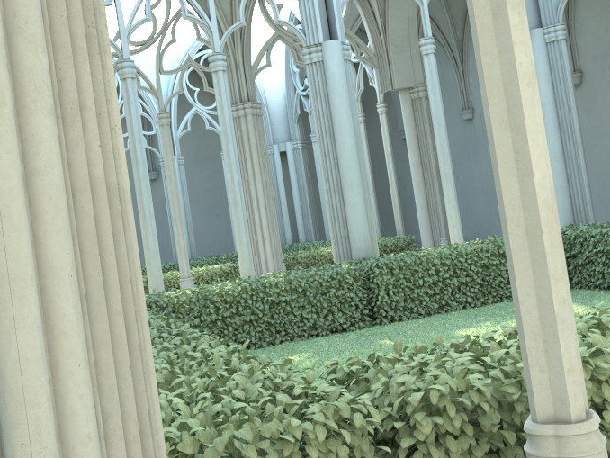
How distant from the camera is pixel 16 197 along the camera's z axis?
6.18 feet

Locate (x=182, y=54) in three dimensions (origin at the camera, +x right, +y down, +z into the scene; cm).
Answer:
(-401, -570, 2567)

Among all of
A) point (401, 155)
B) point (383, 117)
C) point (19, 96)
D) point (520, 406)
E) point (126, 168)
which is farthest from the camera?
point (401, 155)

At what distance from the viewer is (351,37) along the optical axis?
664 inches

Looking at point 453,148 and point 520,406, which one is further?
point 453,148

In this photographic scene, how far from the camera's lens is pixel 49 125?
6.60ft

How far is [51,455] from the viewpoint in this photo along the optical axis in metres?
1.89

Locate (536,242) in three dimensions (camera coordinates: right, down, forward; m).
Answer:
(0.75, 0.04, 2.64)

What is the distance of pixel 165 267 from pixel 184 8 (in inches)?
501

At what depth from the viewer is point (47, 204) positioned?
198cm

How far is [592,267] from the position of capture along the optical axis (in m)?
11.3

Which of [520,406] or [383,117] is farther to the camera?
[383,117]

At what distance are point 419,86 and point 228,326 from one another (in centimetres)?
888

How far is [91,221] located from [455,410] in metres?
1.60

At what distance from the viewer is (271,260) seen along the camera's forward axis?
620 inches

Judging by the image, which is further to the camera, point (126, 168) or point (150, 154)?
point (150, 154)

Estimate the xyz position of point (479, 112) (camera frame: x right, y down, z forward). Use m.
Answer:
(4.87, -3.29, 22.54)

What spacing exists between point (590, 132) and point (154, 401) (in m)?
17.8

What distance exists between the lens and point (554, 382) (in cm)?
265

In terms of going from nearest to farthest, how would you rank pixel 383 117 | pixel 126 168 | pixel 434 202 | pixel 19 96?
pixel 19 96
pixel 126 168
pixel 434 202
pixel 383 117

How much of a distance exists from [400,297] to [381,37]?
317 inches

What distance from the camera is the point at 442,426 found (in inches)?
117

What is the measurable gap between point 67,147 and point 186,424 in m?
1.38
